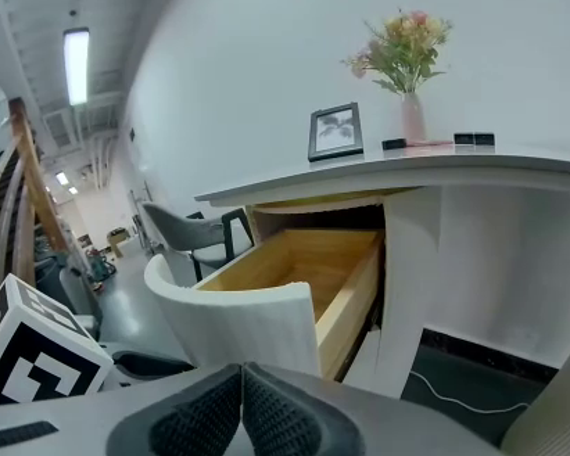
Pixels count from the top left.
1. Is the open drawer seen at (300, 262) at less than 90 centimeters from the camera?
Yes.
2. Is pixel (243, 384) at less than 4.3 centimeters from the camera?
No.
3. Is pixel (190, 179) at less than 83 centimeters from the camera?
No.
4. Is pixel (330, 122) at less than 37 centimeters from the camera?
No.
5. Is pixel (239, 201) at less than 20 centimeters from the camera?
No.
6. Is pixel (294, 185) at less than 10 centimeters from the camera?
No.
